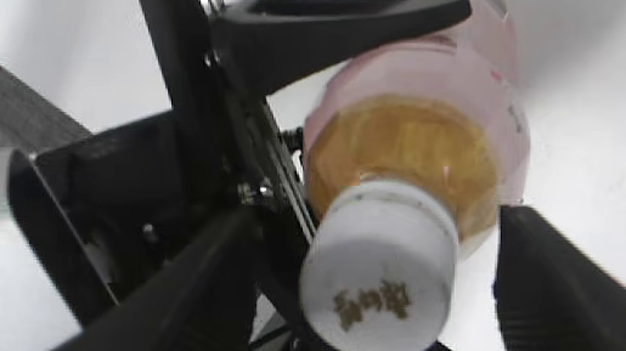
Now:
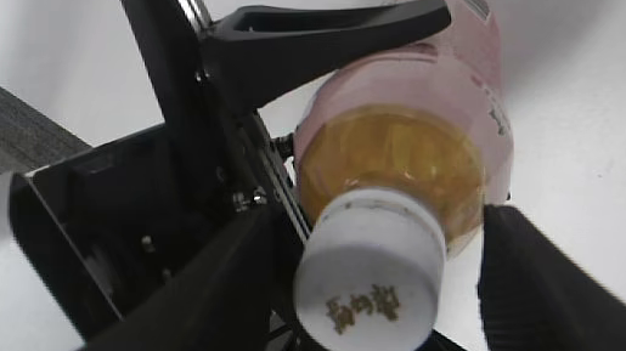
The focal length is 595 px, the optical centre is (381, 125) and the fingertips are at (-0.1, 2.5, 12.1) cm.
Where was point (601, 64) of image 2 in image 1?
[618, 71]
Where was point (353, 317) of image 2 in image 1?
[360, 313]
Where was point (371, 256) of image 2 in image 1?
[382, 250]
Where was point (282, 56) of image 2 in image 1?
[295, 41]
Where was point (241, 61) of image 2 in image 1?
[253, 45]
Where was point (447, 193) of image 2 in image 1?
[462, 190]
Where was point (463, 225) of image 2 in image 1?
[477, 225]
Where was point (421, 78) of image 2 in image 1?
[438, 70]
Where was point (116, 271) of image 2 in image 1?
[115, 259]
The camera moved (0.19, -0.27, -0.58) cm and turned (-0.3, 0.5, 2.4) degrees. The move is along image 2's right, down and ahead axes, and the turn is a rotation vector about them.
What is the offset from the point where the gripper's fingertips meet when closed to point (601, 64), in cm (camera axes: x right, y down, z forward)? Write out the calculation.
In image 1: (618, 71)
Lens distortion: small
Without the rotation = (618, 71) rotated by (0.3, -0.5, -2.4) degrees = (610, 58)
Shift in x = 610 − 601 = 9 px, too small to triangulate
Depth ≈ 29.7 cm
Right of the camera = (x − centre x) × depth / focal length = (601 − 381) × 29.7 / 595 = 11.0 cm
Down from the camera = (y − centre y) × depth / focal length = (64 − 125) × 29.7 / 595 = -3.0 cm
Offset = (right, down, depth) − fingertips = (11.0, -3.0, 29.7) − (-0.1, 2.5, 12.1) = (11.1, -5.5, 17.6) cm
Would closing now pinch that exact spot? no
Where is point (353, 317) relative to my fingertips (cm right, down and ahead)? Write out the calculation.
In image 1: (360, 313)
Lens distortion: small
Without the rotation = (360, 313) rotated by (0.3, -0.5, -2.4) degrees = (363, 310)
Shift in x = 363 − 353 = 10 px
Pixels from centre = 363 − 381 = -18 px
Depth = (focal length × move right − pixels from centre × move ahead) / shift = (595 × 0.19 − (-18) × (-0.58)) / 10 = (113.05 − 10.44) / 10 = 102.61 / 10 = 10.3 cm
Right of the camera = (x − centre x) × depth / focal length = (353 − 381) × 10.3 / 595 = -0.5 cm
Down from the camera = (y − centre y) × depth / focal length = (317 − 125) × 10.3 / 595 = 3.3 cm
Offset = (right, down, depth) − fingertips = (-0.5, 3.3, 10.3) − (-0.1, 2.5, 12.1) = (-0.4, 0.8, -1.8) cm
Would closing now pinch that exact spot? yes
